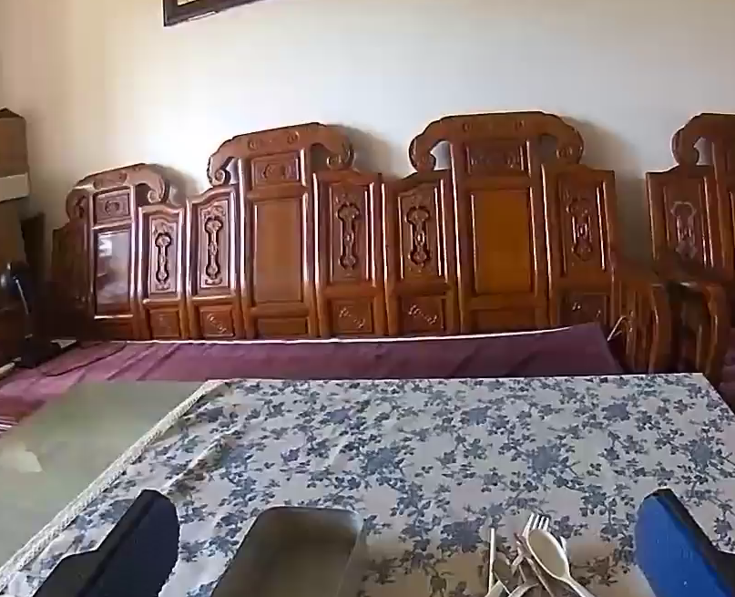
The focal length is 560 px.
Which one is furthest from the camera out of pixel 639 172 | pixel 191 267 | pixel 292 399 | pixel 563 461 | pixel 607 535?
pixel 191 267

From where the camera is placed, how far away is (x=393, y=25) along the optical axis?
165.7 centimetres

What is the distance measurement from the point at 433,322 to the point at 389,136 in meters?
0.606

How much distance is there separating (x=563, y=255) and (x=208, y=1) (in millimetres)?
1505

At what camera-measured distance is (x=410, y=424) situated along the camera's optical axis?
882 mm

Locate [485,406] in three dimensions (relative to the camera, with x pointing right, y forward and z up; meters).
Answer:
(0.197, 0.910, -0.178)

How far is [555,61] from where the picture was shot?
1.554 metres

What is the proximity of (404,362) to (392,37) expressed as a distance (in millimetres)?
1027

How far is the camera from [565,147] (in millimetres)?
1560

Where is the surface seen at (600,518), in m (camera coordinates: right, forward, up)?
(0.271, 0.580, -0.255)

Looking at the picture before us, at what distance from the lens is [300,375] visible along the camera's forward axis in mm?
1473

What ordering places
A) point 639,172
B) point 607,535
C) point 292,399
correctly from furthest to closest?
1. point 639,172
2. point 292,399
3. point 607,535

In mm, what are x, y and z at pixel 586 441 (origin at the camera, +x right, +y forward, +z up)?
(319, 756, -206)

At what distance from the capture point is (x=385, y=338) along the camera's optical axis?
166.9 centimetres

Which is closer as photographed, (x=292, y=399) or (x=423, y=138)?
(x=292, y=399)

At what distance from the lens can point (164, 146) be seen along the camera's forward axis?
1.951 metres

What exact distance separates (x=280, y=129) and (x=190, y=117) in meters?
0.380

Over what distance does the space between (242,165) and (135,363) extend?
2.443 ft

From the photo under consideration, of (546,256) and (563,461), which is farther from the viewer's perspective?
(546,256)

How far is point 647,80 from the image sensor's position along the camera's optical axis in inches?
58.56

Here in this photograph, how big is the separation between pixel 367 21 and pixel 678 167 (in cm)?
107.8

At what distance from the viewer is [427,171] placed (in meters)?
1.690

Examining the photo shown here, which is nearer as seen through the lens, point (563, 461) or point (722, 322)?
point (563, 461)
